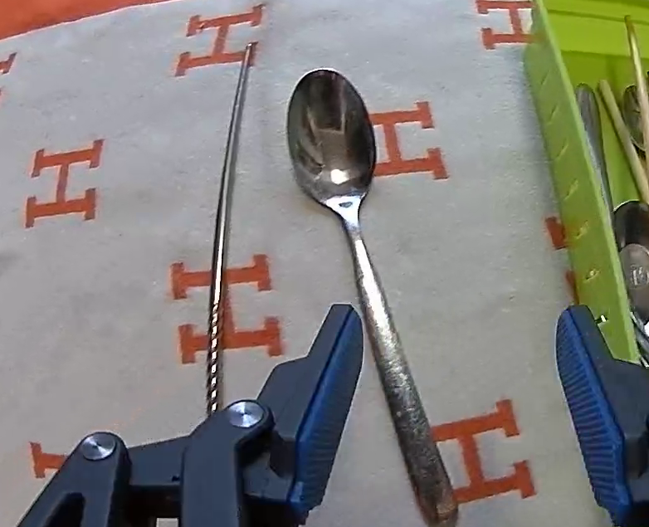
The large metal spoon seen at (364, 261) sits 217 millimeters from the camera.
The camera is separated from the orange-and-white H-patterned cloth seen at (41, 126) by 253 millimeters.
As far as I can tell, the thin metal chopstick seen at (222, 225) is 227 millimeters from the camera.
Comparing the surface at (622, 351) with the surface at (505, 174), the object at greater depth is the surface at (505, 174).
A straight line from the thin metal chopstick seen at (222, 225) to the orange-and-white H-patterned cloth seen at (41, 126) would be 134 millimeters long.
The z-distance from the camera to the surface at (532, 59) is 234 millimeters.
From the surface at (363, 490) to the large metal spoon seen at (364, 261) it is 96 millimeters.
In the real scene, the surface at (532, 59) and the surface at (432, 54) are separated by 54 millimeters, point to point.
